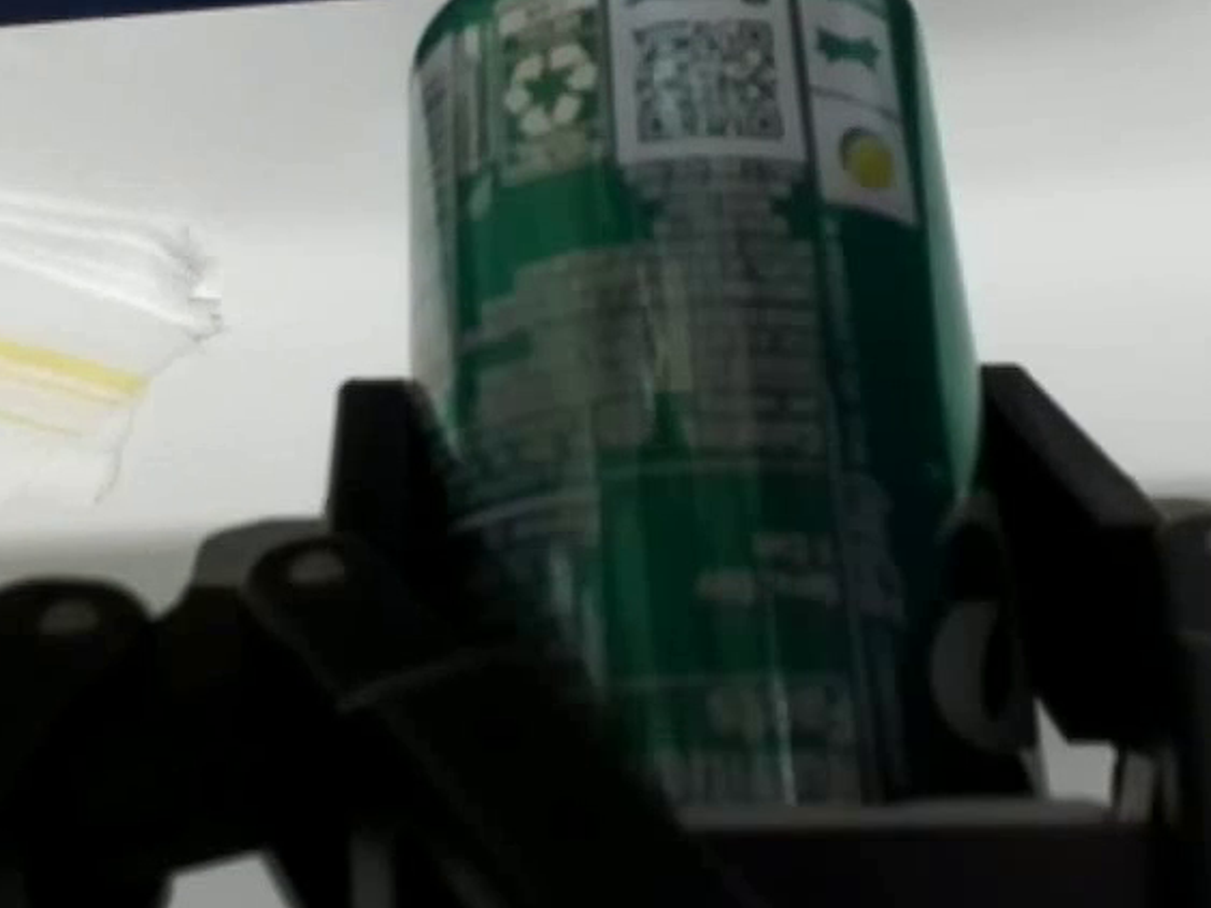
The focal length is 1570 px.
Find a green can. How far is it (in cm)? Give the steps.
Pixel: (697, 379)
Edges: (426, 393), (969, 330)
Span in the image = sqrt((969 - 426)^2 + (393 - 330)^2) = 547 px
Real span: about 5.1 cm
Depth = focal length * real span / span in the image = 1570 * 5.1 / 547 = 14.6 cm
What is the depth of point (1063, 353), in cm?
37.9
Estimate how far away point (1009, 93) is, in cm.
28.9
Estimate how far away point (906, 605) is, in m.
0.130
